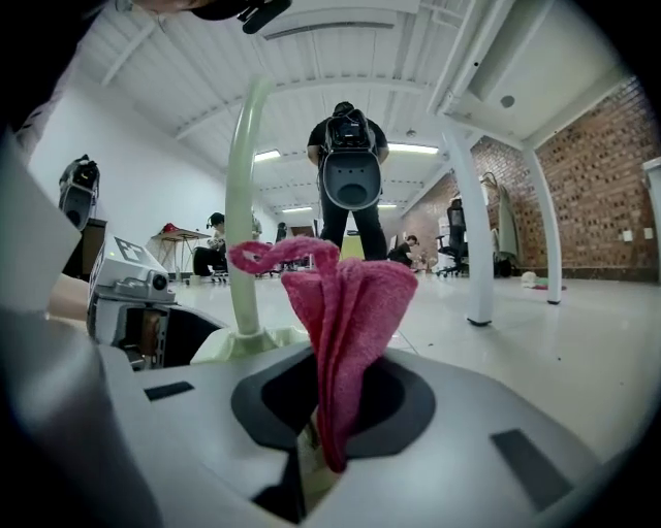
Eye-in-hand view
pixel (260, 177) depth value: 412.9 centimeters
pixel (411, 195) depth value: 527.1 centimeters
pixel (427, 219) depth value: 429.1 centimeters
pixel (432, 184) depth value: 377.5 centimeters
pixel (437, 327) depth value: 36.2 centimeters
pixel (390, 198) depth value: 565.0 centimeters
